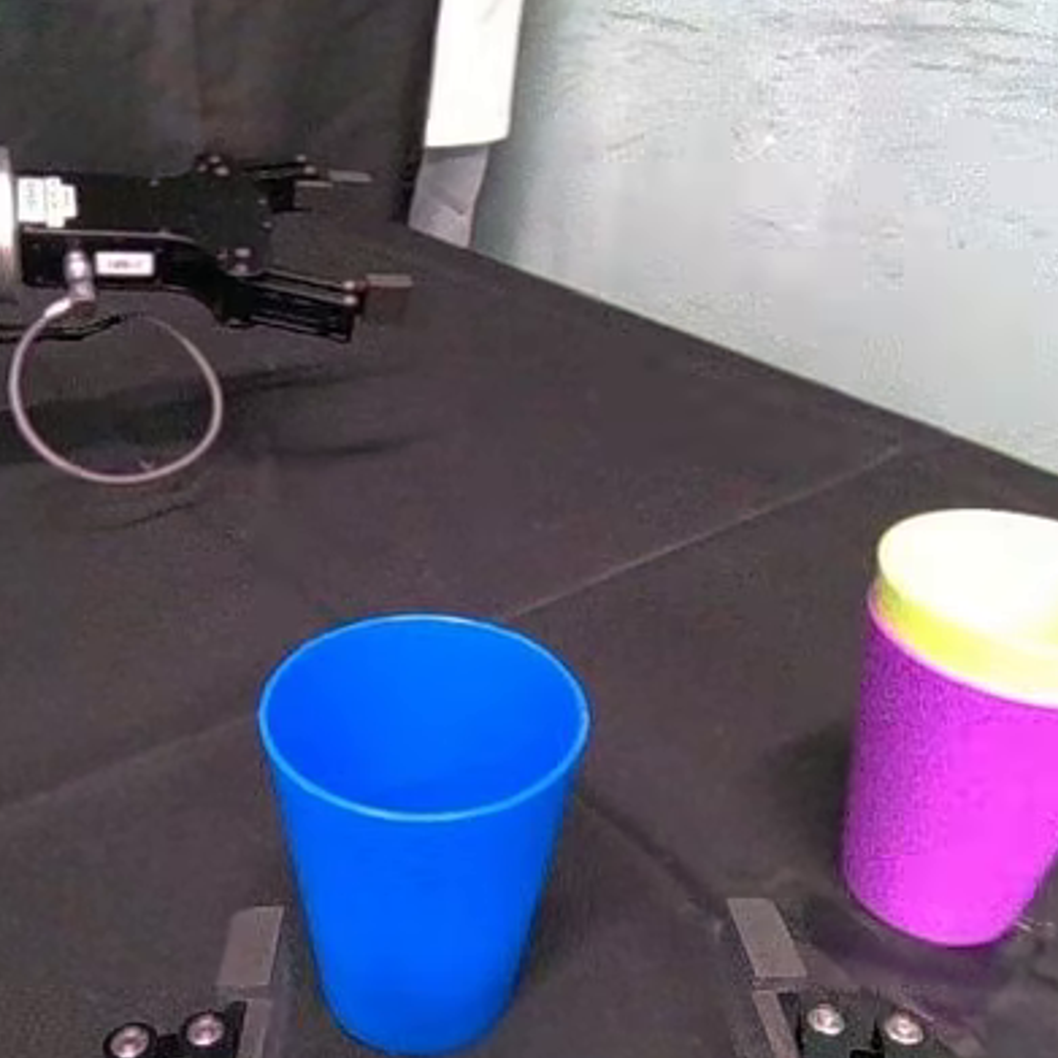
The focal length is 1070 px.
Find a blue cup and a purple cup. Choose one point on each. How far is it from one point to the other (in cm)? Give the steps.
Blue cup: pixel (423, 737), depth ~ 24.6 cm
Purple cup: pixel (972, 783), depth ~ 23.0 cm
Offset across the image ~ 12.0 cm
Depth offset = 24.6 - 23.0 = 1.6 cm
Distance = sqrt(offset across the image**2 + depth offset**2) = sqrt(12.0**2 + 1.6**2) = 12.1 cm
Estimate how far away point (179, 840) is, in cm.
28.7
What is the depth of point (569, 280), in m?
1.148
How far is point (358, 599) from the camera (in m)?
0.393
